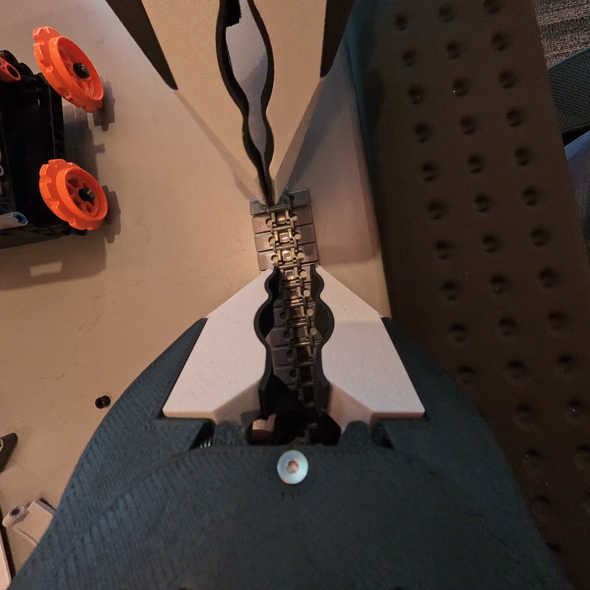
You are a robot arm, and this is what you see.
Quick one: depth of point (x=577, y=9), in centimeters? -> roughly 88.2 centimeters
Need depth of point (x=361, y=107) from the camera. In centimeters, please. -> roughly 14.8 centimeters
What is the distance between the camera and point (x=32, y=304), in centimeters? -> roughly 17.6 centimeters
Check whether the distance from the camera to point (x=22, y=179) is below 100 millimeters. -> no
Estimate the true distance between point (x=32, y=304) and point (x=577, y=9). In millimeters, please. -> roughly 1724 millimeters
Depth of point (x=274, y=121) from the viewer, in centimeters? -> roughly 10.6 centimeters
